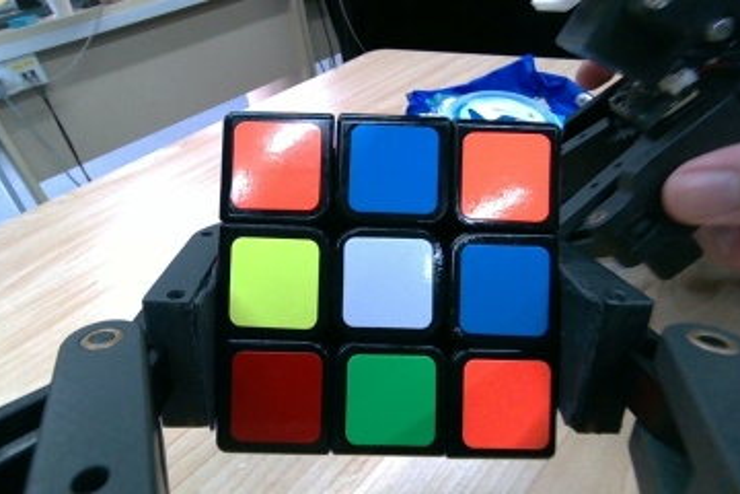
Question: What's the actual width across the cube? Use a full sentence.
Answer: The cube measures 61mm across.

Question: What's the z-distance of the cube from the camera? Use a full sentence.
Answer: Measured from the camera, the cube is 80mm away.

